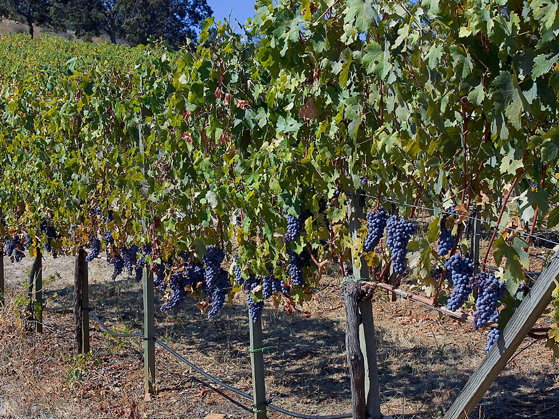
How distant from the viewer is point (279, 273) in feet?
9.83

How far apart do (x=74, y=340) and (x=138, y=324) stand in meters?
0.73

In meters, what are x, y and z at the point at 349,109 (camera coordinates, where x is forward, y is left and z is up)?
(2.28, -0.28, 0.41)

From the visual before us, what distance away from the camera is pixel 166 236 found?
3.85 meters

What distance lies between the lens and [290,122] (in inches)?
103

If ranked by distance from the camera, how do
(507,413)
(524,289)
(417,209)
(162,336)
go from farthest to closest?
1. (162,336)
2. (507,413)
3. (417,209)
4. (524,289)

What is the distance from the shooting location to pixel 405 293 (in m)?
2.31

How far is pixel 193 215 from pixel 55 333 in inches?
130

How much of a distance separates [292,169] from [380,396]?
2.61m

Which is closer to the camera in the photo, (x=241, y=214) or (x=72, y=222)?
(x=241, y=214)

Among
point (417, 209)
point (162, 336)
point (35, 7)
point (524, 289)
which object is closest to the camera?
point (524, 289)

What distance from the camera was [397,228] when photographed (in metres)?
2.20

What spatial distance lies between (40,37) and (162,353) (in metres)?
40.5

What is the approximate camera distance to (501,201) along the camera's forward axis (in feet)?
7.50

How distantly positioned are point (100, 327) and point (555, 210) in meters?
5.42

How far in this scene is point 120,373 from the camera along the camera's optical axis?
5.05m

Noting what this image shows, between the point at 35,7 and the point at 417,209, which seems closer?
the point at 417,209

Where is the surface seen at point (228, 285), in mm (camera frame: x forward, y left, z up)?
(3639, 328, -491)

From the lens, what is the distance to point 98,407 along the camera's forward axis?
14.4 ft

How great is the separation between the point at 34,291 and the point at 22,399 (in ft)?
5.32

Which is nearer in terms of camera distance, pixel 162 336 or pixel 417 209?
pixel 417 209

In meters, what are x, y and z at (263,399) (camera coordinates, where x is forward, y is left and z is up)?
(3.80, 0.11, -1.28)

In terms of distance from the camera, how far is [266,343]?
573 cm
